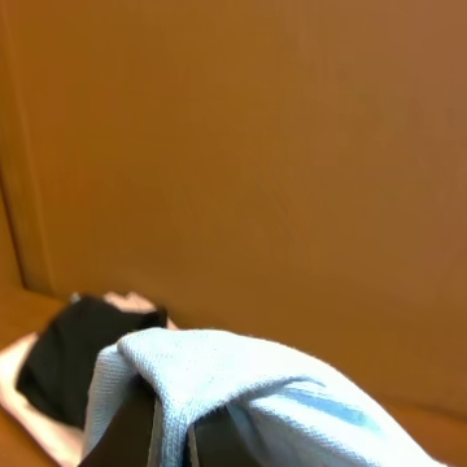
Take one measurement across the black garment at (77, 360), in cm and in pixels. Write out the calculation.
Actual size ~ 20.3 cm
Endpoints: (39, 409), (119, 310)
Apparent size = sqrt((119 - 39)**2 + (409 - 310)**2) = 127 px
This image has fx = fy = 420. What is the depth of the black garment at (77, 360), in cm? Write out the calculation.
Distance = focal length * actual size / apparent size = 420 * 20.3 / 127 = 67.1 cm
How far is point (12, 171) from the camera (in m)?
0.755
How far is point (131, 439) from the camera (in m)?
0.061
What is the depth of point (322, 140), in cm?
54.3
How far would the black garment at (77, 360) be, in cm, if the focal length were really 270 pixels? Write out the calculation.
Distance = focal length * actual size / apparent size = 270 * 20.3 / 127 = 43.2 cm
